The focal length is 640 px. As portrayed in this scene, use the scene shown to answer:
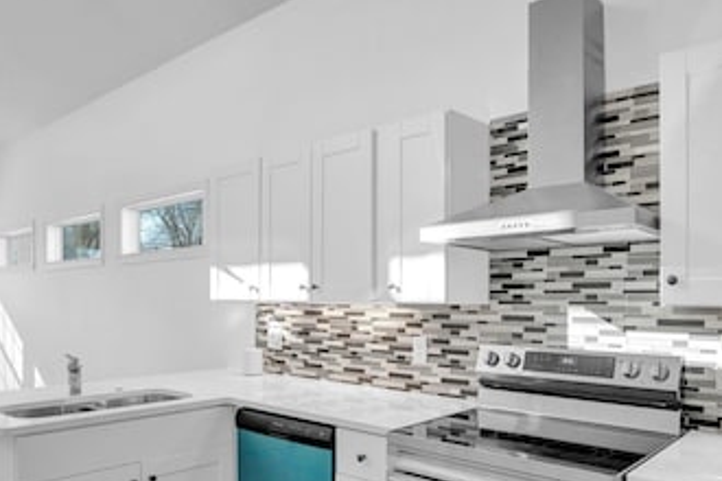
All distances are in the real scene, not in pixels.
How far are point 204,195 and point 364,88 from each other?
1380 mm

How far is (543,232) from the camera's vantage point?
84.9 inches

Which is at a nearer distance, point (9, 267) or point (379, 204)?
point (379, 204)

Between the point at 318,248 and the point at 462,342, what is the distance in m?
0.81

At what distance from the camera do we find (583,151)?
236 centimetres

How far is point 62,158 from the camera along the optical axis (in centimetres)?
635

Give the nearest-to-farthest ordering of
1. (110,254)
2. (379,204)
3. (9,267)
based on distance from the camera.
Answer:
1. (379,204)
2. (110,254)
3. (9,267)

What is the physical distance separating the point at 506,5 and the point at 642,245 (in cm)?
125

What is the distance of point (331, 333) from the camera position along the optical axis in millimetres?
3528

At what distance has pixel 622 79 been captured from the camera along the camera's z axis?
8.24 feet

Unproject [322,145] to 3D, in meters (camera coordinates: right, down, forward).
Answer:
(-0.18, -0.43, 3.07)

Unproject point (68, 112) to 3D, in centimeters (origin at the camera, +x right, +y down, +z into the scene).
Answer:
(-275, -118, 623)

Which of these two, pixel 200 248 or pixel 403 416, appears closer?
pixel 403 416

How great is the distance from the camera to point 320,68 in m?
3.76

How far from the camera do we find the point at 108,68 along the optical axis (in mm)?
5196

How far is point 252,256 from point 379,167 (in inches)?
39.1

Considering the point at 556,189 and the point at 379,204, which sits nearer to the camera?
the point at 556,189

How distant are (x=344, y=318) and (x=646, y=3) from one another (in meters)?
2.00

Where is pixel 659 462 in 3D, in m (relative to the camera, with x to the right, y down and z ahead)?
(0.86, 0.64, 1.77)

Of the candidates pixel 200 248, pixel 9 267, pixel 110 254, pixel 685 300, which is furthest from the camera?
pixel 9 267

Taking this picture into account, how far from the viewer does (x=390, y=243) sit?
2.76 m

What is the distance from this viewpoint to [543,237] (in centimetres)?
233

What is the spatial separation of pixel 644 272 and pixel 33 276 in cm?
636
